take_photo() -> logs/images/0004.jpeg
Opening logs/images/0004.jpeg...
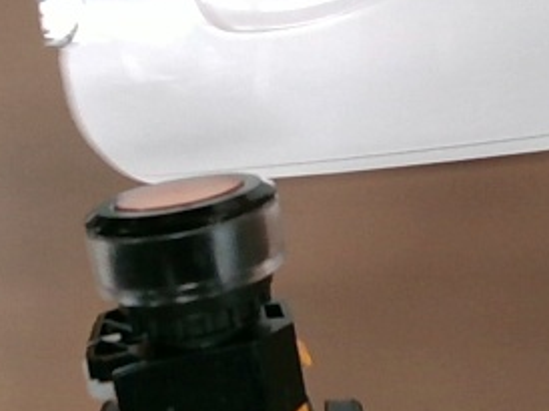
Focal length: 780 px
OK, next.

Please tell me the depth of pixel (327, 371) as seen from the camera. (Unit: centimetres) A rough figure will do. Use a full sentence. Along the camera's viewing axis, pixel (327, 371) is 58 cm out.
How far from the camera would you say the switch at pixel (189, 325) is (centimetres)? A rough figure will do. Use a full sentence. The distance between the lens and the switch at pixel (189, 325) is 14 cm.
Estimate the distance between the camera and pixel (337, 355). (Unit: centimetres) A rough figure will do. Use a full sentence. The camera's distance to pixel (337, 355) comes out to 57 cm.
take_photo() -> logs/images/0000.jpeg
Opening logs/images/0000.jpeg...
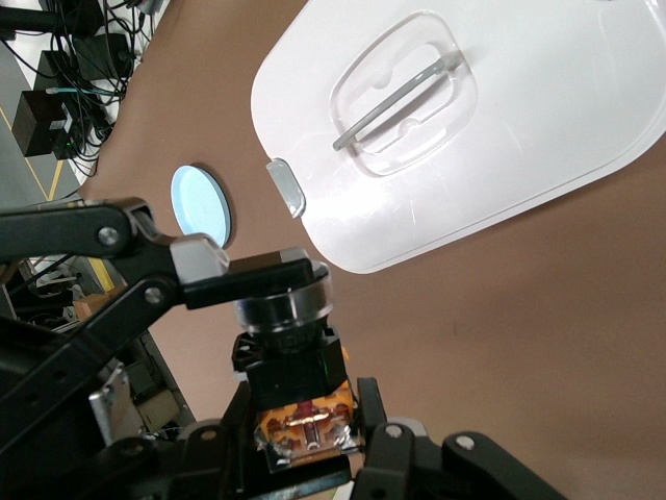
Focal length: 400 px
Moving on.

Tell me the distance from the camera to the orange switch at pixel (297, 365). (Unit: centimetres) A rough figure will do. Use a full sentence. The distance between the lens and the orange switch at pixel (297, 365) is 14 cm.
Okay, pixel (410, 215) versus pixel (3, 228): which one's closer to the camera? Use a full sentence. Comparing how far pixel (410, 215) and pixel (3, 228) are from the camera, the nearer is pixel (3, 228).
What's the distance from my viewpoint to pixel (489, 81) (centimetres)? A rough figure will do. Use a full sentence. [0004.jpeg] The distance between the lens and pixel (489, 81) is 32 cm.
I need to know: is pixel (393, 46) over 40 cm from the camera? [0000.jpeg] No
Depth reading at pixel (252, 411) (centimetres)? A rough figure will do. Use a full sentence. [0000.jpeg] The range from the camera to pixel (252, 411) is 14 cm.
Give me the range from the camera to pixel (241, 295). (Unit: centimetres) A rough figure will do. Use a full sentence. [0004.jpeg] Looking through the camera, pixel (241, 295) is about 14 cm away.
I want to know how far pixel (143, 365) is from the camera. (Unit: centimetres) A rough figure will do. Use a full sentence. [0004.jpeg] Pixel (143, 365) has a depth from the camera of 14 cm.
